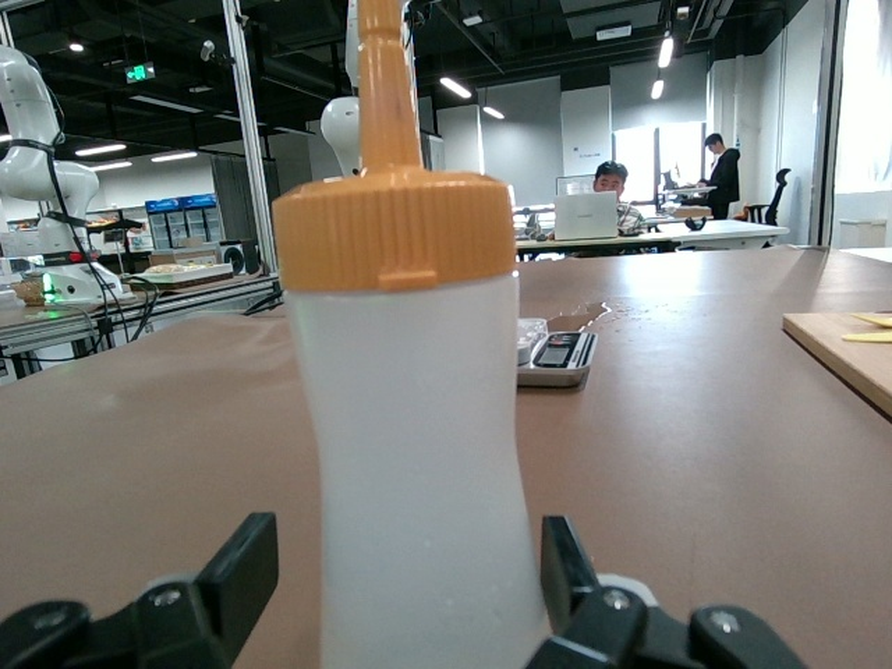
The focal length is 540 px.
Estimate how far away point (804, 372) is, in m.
0.463
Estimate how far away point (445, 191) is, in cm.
7.9
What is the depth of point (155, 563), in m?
0.258
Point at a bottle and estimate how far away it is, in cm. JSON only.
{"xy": [417, 459], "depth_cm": 9.1}
